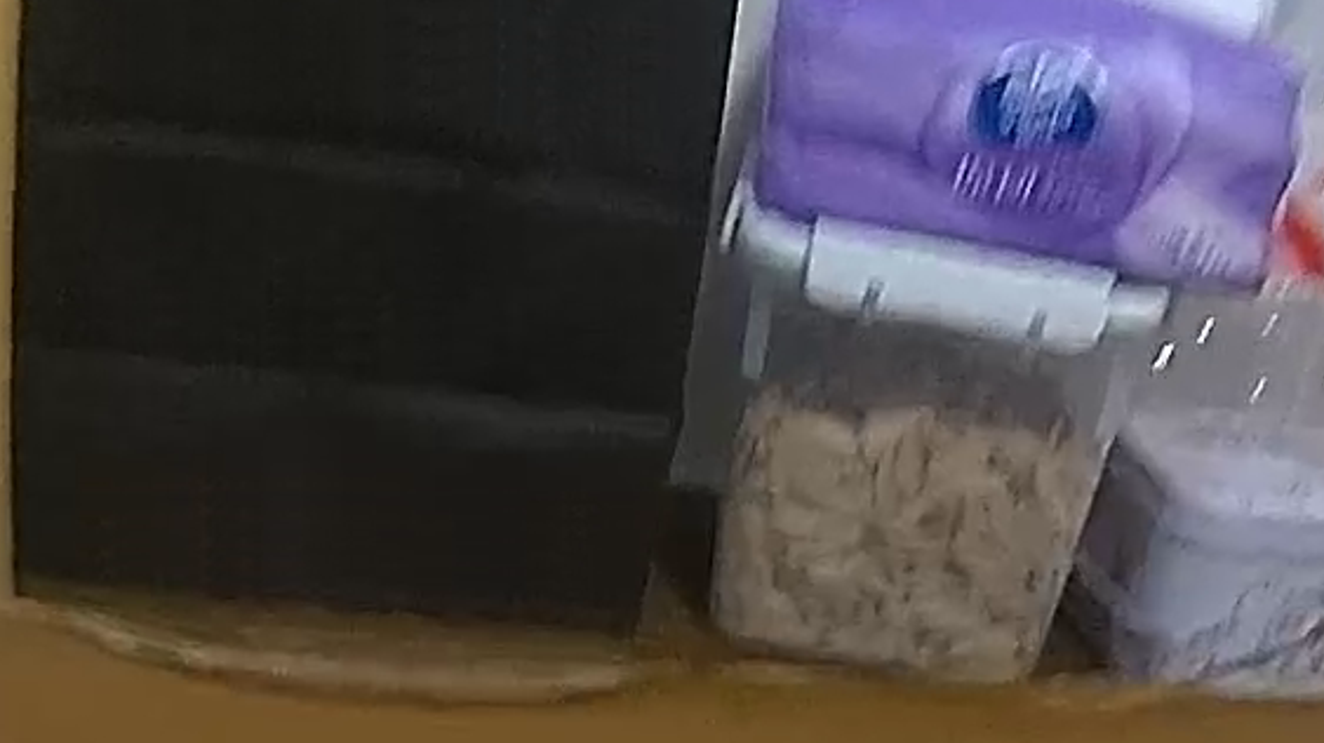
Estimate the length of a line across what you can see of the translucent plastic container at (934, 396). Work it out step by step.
True span ~ 9.9 cm
Edges: (740, 425), (1097, 486)
Span in the image = sqrt((1097 - 740)**2 + (486 - 425)**2) = 362 px
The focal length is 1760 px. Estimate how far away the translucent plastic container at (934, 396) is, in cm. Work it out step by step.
Depth = focal length * true span / span in the image = 1760 * 9.9 / 362 = 48.1 cm
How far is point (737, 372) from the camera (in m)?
0.500
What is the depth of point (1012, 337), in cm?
44.4
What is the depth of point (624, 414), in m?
0.474
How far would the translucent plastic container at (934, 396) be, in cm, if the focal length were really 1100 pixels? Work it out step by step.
Depth = focal length * true span / span in the image = 1100 * 9.9 / 362 = 30.1 cm
